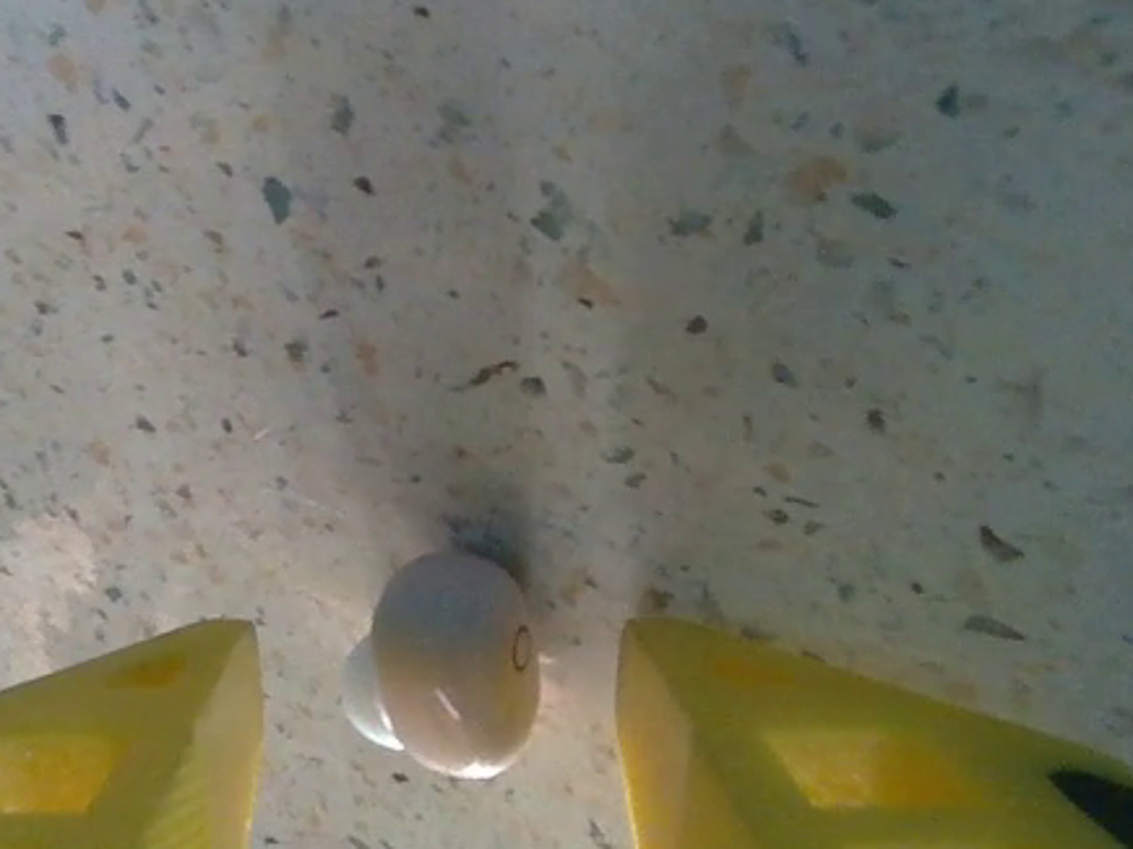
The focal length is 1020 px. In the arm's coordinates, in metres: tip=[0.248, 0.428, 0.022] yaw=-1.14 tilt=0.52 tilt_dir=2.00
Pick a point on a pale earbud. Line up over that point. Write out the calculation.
Pale earbud: pixel (446, 670)
Where the gripper would land: (438, 670)
Offset right in the image ≈ 0.002 m
Offset up in the image ≈ 0.001 m
Image right, in the arm's axes = (cos(yaw), sin(yaw)) = (cos(-1.14), sin(-1.14)) = (0.418, -0.909)
Image up, in the arm's axes = (-sin(yaw), cos(yaw)) = (0.909, 0.418)
Move = offset right * image right + offset up * image up = 0.002 * (0.418, -0.909) + 0.001 * (0.909, 0.418) = (0.002, -0.001) m
Target = tip + move = (0.248, 0.428) + (0.002, -0.001) = (0.250, 0.427) m
Length of the move = sqrt(0.002^2 + (-0.001)^2) = 0.002 m
Lined up to begin with (within 0.02 m)? 0.002 < 0.02, so yes
